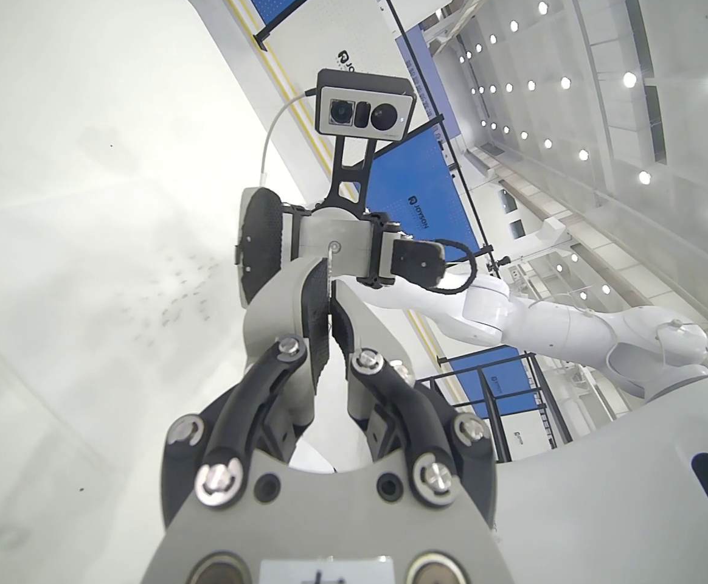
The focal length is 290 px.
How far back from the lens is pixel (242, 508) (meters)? About 0.056 meters.
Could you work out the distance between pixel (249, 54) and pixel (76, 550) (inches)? About 116.9 inches.
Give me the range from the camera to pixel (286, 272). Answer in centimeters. About 11.3 centimeters.
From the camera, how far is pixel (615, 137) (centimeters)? About 415.5 centimeters.
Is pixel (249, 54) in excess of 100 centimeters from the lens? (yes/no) Yes.
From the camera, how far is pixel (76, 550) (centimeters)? About 16.1 centimeters.
